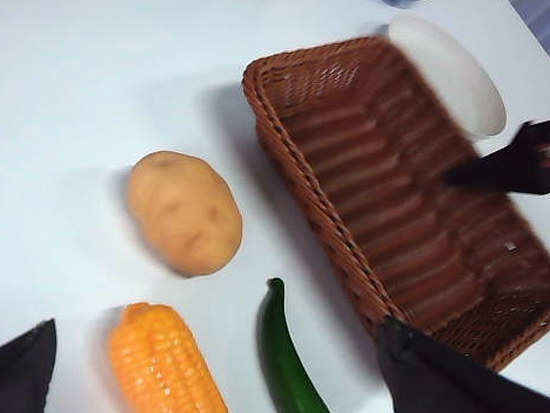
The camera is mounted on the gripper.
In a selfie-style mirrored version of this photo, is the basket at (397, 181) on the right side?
no
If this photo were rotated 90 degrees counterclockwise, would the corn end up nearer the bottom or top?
bottom
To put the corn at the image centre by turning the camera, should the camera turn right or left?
left
